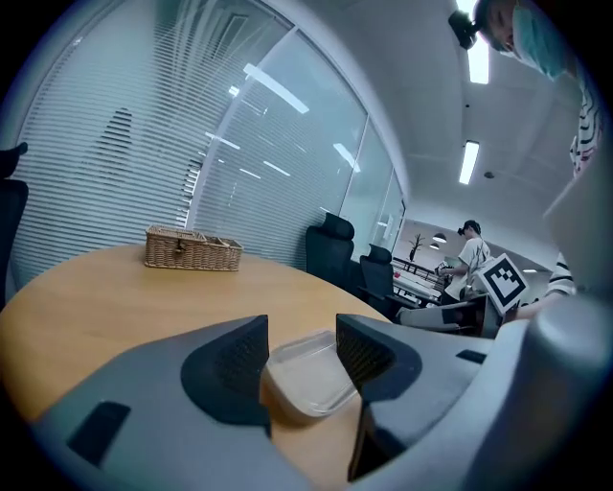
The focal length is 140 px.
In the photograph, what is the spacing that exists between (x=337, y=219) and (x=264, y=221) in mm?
631

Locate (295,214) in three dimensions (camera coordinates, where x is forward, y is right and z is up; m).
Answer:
(1.023, -0.073, 0.228)

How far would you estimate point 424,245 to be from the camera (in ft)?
11.456

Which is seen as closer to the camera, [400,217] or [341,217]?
[341,217]

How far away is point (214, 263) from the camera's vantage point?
17.46 inches

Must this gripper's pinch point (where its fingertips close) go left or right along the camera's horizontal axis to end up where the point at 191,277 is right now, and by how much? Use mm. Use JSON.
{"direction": "left", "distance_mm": 340}

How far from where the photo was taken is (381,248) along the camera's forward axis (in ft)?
4.834

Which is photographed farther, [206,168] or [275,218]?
[275,218]

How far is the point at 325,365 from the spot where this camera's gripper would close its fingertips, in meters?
0.158

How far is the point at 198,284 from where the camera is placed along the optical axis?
33.9 centimetres

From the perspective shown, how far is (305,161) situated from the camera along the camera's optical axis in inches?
36.61

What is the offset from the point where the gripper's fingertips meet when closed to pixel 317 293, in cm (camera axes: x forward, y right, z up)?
(45.4, 4.0, -14.0)

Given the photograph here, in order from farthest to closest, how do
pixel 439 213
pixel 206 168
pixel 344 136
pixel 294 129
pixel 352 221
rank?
pixel 439 213
pixel 352 221
pixel 344 136
pixel 294 129
pixel 206 168

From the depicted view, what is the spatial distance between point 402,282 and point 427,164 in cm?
344.8

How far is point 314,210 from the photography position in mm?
1141

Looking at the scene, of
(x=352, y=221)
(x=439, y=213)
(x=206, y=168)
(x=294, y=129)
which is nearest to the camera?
(x=206, y=168)

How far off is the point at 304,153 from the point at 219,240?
79.4 cm

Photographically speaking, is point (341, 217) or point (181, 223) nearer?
point (181, 223)

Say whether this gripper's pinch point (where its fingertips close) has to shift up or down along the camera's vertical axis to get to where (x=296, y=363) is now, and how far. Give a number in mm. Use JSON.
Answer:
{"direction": "down", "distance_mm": 124}

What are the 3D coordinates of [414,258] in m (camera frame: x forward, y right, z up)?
(3.660, 3.185, -0.366)

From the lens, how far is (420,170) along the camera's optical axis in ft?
10.205

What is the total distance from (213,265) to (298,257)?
783 mm

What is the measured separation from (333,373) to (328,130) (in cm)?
136.9

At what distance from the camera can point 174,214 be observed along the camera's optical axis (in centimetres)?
52.1

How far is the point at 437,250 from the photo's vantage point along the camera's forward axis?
3248mm

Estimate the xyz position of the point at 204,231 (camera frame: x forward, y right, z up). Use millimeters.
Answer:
(646, -513, 73)

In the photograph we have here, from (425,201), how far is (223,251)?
4927mm
